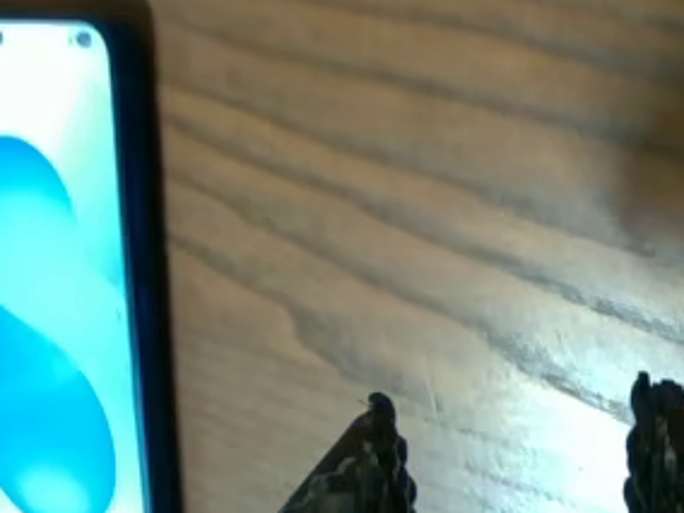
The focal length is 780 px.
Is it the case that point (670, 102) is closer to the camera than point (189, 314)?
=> yes
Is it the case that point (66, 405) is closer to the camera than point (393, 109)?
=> no
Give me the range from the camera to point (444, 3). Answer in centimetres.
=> 13.5 cm
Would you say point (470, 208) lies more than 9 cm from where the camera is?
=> yes
